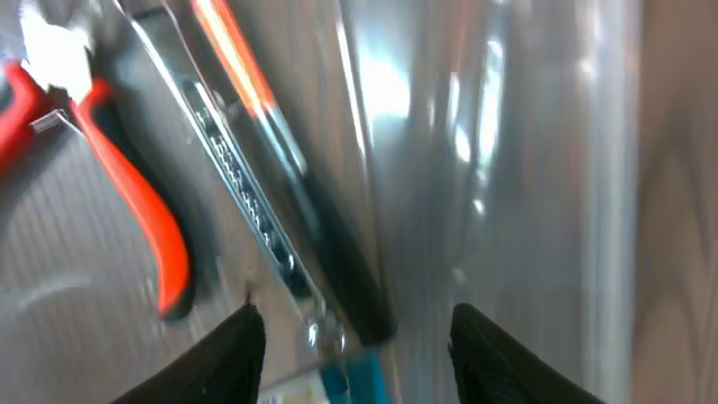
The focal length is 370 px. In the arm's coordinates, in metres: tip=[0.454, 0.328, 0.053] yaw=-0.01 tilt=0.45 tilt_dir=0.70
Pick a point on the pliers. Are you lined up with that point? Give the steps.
Pliers: at (135, 192)
Spot straight below the gripper: (308, 268)
Offset right in the picture: about -0.058 m
Offset up in the picture: about 0.033 m
Picture right, in the arm's axes = (cos(yaw), sin(yaw)) = (cos(-0.01), sin(-0.01)) = (1.000, -0.010)
Picture up, in the arm's axes = (-sin(yaw), cos(yaw)) = (0.010, 1.000)
Move = offset right * picture right + offset up * picture up = -0.058 * (1.000, -0.010) + 0.033 * (0.010, 1.000) = (-0.058, 0.034) m
Target = tip + move = (0.454, 0.328) + (-0.058, 0.034) = (0.396, 0.362) m
Length of the move = sqrt((-0.058)^2 + 0.034^2) = 0.067 m
Lined up (within 0.02 m)? 0.067 >= 0.02, so no
